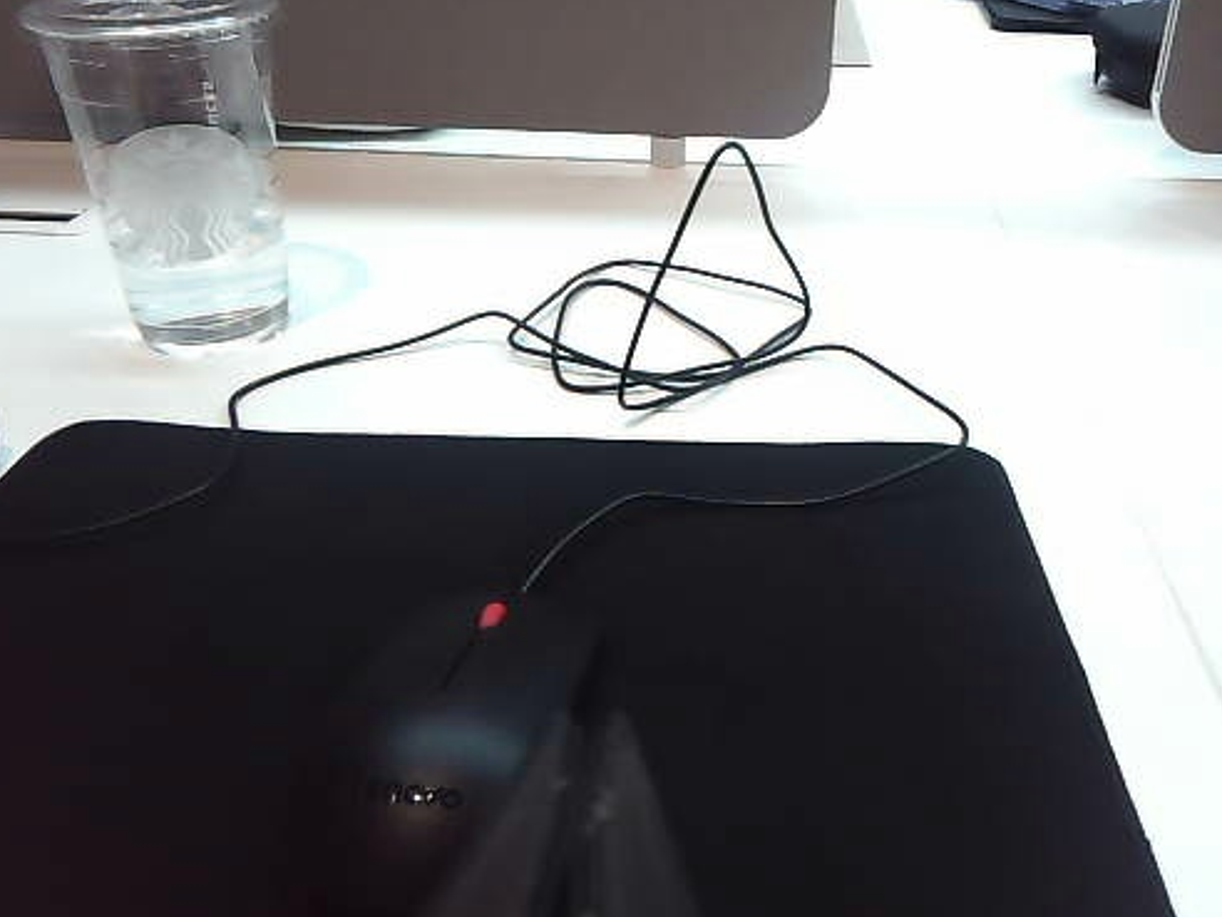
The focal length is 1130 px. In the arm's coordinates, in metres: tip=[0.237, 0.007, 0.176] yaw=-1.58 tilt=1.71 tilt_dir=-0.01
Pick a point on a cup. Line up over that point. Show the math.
Cup: pixel (157, 48)
Going straight down, the gripper lands: below the image
Error right in the image ≈ -0.201 m
Error up in the image ≈ 0.358 m
Image right, in the arm's axes = (cos(yaw), sin(yaw)) = (cos(-1.58), sin(-1.58)) = (-0.009, -1.000)
Image up, in the arm's axes = (-sin(yaw), cos(yaw)) = (1.000, -0.009)
Move = error right × image right + error up × image up = -0.201 × (-0.009, -1.000) + 0.358 × (1.000, -0.009) = (0.360, 0.198) m
Goal = tip + move = (0.237, 0.007) + (0.360, 0.198) = (0.597, 0.205) m
Distance to move = √(0.360² + 0.198²) = 0.411 m
Lined up before the move (within 0.02 m)? 0.411 ≥ 0.02, so no
